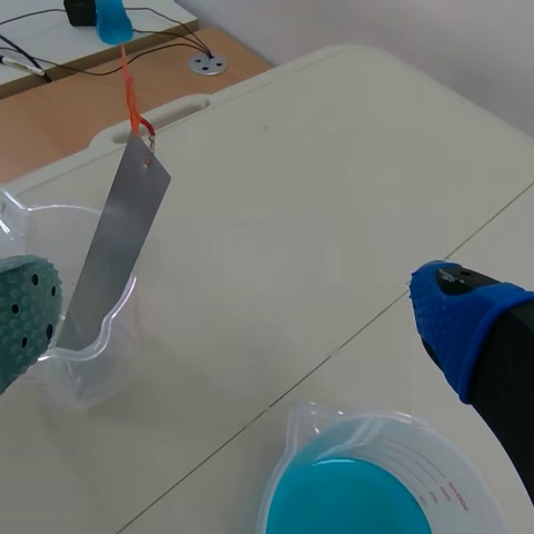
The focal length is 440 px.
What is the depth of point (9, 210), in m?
0.234
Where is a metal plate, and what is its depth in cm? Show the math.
Pixel: (200, 63)
Opposite edges: (189, 64), (226, 64)
Size in pixels = 226 - 189 = 37 px
Physical size ≈ 7.0 cm
Distance from the camera = focal length × physical size / size in pixels = 440 × 7.0 / 37 = 83.2 cm
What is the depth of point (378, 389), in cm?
26.6
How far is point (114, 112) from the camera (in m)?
0.726
